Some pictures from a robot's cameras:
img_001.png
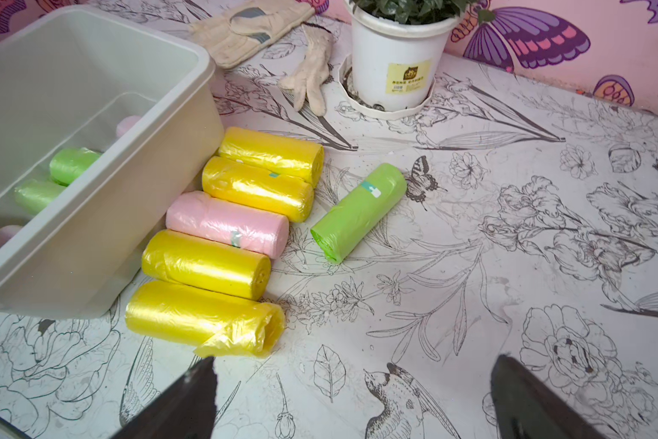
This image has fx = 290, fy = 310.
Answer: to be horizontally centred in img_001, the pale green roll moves right.
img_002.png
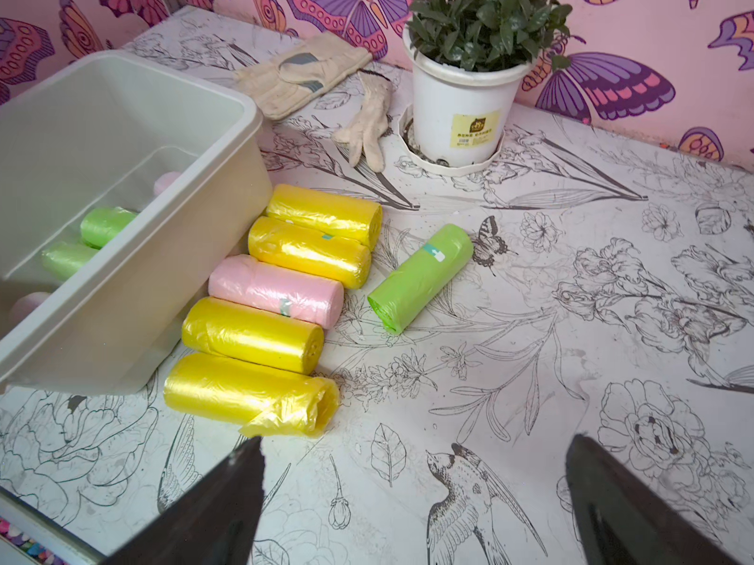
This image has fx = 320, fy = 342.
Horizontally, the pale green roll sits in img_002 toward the left.
